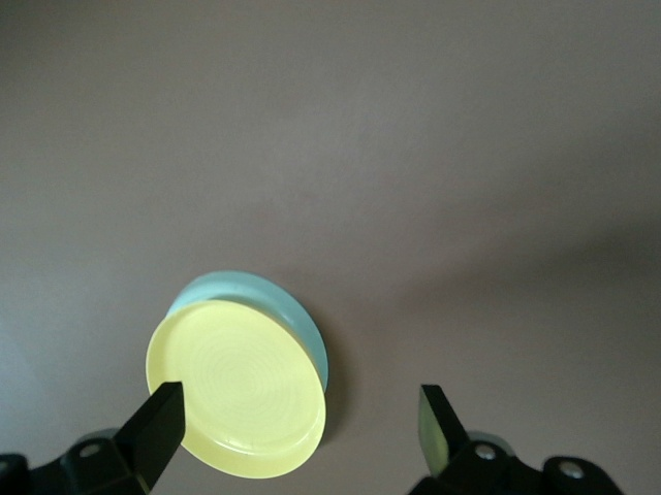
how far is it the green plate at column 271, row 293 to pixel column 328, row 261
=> 62 mm
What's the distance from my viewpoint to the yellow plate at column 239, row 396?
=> 370 mm
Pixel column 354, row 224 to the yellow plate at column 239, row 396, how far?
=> 192 mm
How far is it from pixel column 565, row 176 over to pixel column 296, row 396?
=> 279 mm
